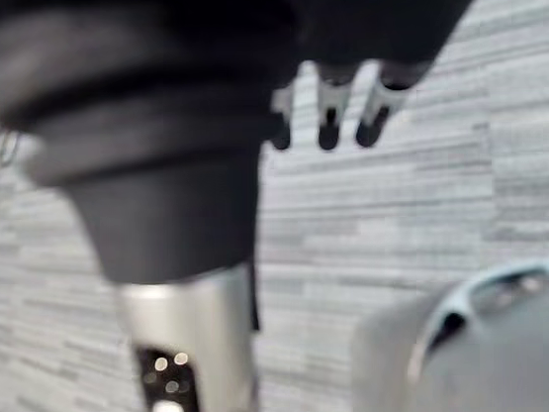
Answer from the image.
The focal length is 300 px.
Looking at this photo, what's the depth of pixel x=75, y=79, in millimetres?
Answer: I'd say 42 mm.
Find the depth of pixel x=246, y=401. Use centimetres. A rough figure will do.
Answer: I'd estimate 6 cm.
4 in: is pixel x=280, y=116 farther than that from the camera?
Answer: No
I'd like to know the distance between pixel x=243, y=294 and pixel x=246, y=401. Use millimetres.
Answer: Around 25 mm, point to point.
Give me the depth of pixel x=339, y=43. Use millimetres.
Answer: That's 67 mm.
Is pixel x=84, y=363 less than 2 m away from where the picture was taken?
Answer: Yes
